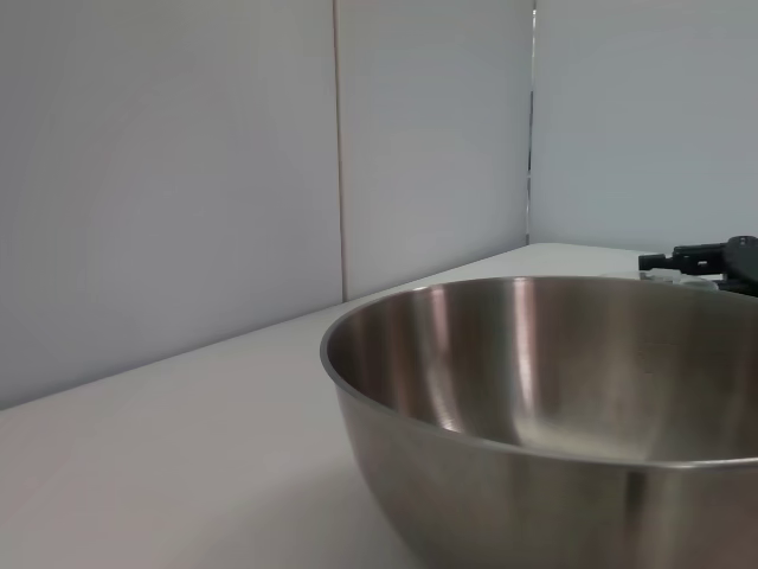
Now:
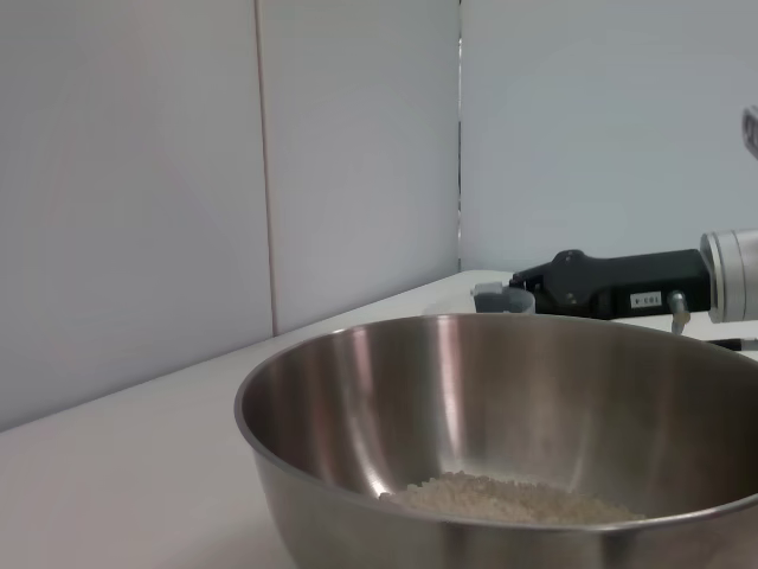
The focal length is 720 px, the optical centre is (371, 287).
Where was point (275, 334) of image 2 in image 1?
[345, 300]
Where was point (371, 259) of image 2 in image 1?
[439, 230]
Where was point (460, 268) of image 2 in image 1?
[527, 241]
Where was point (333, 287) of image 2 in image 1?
[401, 256]
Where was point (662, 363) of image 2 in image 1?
[743, 327]
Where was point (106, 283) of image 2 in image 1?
[190, 244]
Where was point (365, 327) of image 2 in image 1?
[443, 287]
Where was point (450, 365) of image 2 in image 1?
[525, 326]
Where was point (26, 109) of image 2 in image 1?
[122, 74]
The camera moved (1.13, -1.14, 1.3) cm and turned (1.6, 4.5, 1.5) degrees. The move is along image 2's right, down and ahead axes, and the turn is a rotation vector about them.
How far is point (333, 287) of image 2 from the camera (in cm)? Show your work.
Match in image 1: (401, 256)
Lens distortion: small
With the camera's turn undone = (401, 256) rotated by (-1.6, -4.5, -1.5) degrees = (344, 276)
Shift in x = 344 - 333 = 11 px
Pixels from centre = 344 - 371 = -27 px
Depth = (focal length · move right - pixels from centre · move ahead) / shift = (720 · 1.13 - (-27) · 1.3) / 11 = (813.6 - (-35.1)) / 11 = 848.7 / 11 = 77.2 cm
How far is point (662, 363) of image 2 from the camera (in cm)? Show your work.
Match in image 1: (743, 327)
Lens distortion: small
With the camera's turn undone = (743, 327) rotated by (-1.6, -4.5, -1.5) degrees = (676, 337)
Shift in y = 337 - 363 = -26 px
Pixels from centre = 337 - 287 = 50 px
Depth = (focal length · move down - pixels from centre · move ahead) / shift = (720 · (-1.14) - 50 · 1.3) / (-26) = (-820.8 - 65) / (-26) = -885.8 / (-26) = 34.1 cm
